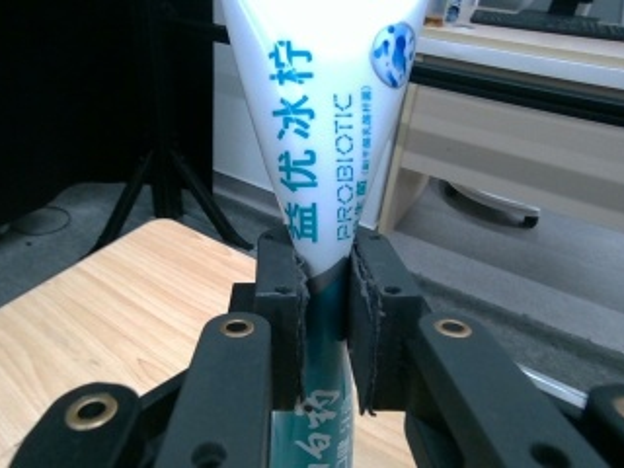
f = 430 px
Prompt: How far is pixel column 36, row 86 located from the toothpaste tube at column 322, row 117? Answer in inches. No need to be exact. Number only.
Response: 59

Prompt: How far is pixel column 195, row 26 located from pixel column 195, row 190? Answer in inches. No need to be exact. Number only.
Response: 21

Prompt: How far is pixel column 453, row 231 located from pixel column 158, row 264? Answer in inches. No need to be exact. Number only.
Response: 55

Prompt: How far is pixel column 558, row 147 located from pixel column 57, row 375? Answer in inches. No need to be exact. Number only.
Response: 48

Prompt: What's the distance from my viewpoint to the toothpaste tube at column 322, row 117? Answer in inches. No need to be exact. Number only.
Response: 3

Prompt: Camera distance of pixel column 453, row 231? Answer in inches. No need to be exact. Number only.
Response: 66

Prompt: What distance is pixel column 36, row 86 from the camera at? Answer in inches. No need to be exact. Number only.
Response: 49

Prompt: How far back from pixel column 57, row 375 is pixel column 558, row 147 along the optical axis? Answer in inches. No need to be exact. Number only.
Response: 31

